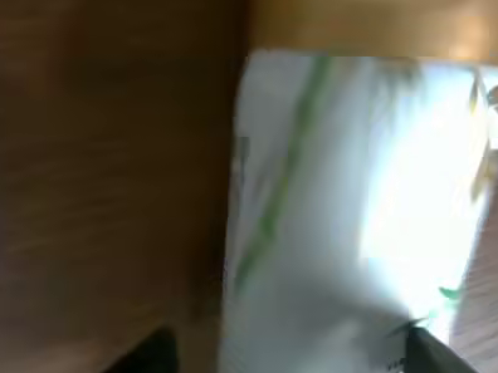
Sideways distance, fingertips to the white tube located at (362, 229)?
0.6 inches to the right

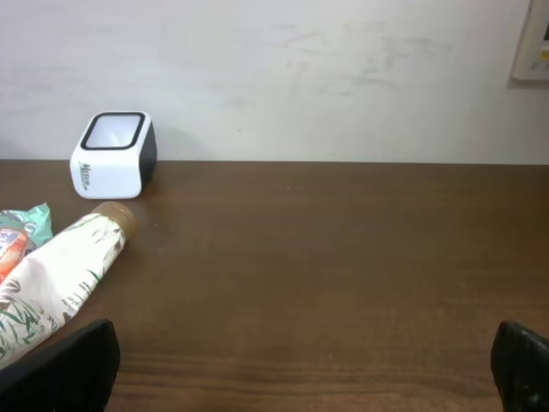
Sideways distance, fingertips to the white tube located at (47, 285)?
7.9 inches to the left

